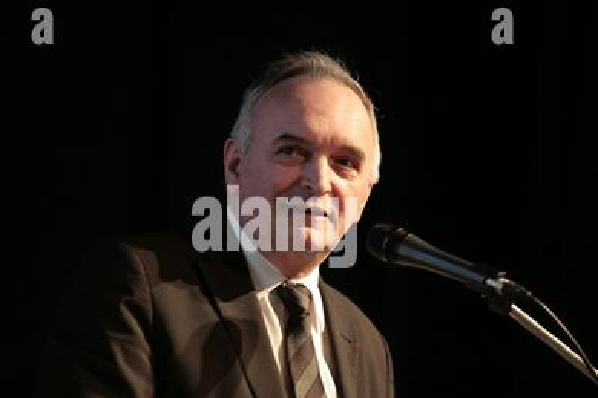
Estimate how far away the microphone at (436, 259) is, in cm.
182.5
